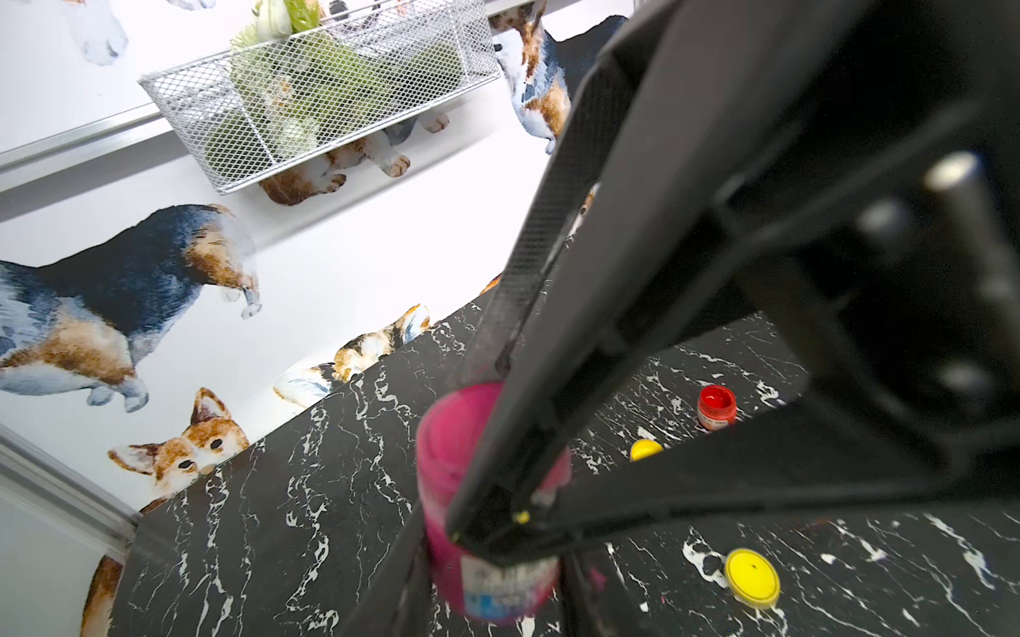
Question: If a scanner read the photo column by column starting from the right, which would it reach first: the red-lidded jar near <717, 401> or the pink paint jar near <490, 593>?
Answer: the red-lidded jar

Question: Which side of the frame, left or right, would you cut away to lose the pink paint jar near <490, 593> while keeping the yellow lid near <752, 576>?
Answer: left

Question: Would a stick that only spans the distance from the camera to the yellow lid be long enough to touch the pink paint jar near <490, 593> from the camera?
Answer: yes

Question: If a fog effect that thickens with distance were added to this image, which of the red-lidded jar near <717, 401> or the pink paint jar near <490, 593> would look more washed out?
Answer: the red-lidded jar

